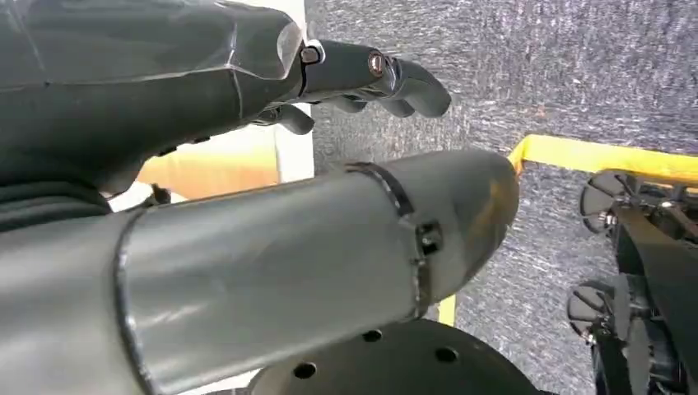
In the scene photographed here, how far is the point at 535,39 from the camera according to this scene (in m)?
0.540

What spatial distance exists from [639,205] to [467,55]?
0.370 metres

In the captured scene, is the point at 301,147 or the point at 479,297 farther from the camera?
the point at 301,147

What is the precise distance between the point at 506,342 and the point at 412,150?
467 millimetres

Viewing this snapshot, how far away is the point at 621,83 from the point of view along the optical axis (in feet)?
1.531

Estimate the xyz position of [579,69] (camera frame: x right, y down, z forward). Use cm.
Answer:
(32.3, -18.7, 50.3)

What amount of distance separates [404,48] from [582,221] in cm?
48.8

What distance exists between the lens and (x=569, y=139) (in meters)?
0.540

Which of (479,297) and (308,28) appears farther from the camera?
(308,28)

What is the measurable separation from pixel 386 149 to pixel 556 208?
428 millimetres

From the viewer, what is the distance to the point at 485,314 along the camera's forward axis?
2.531 ft

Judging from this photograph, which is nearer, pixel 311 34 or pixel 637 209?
pixel 637 209

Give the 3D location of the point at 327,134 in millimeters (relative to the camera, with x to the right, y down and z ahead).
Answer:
(-87, -203, 1111)

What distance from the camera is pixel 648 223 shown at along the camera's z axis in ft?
1.266

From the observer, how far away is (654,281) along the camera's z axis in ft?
0.895

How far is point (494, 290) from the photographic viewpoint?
2.413 feet

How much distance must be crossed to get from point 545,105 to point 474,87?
0.137 m

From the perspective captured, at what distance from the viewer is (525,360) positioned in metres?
0.720

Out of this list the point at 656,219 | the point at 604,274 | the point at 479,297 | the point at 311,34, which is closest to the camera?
the point at 656,219

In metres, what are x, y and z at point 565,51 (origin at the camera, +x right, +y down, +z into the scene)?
(0.308, -0.217, 0.511)

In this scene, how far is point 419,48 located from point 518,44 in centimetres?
22.2

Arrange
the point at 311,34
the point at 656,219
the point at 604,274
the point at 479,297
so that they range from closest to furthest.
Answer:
the point at 656,219 → the point at 604,274 → the point at 479,297 → the point at 311,34

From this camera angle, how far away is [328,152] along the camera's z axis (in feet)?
3.708
